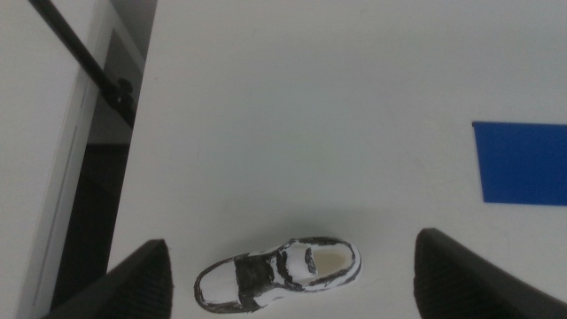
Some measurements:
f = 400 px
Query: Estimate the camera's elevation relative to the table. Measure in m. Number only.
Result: 0.430
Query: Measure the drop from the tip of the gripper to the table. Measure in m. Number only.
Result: 0.309
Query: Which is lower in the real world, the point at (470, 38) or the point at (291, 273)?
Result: point at (470, 38)
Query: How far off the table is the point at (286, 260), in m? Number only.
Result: 0.062
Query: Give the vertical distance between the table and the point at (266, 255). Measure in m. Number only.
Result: 0.054
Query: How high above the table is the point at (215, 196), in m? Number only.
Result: 0.000
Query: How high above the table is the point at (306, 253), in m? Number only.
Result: 0.071
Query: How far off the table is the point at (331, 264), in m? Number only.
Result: 0.051
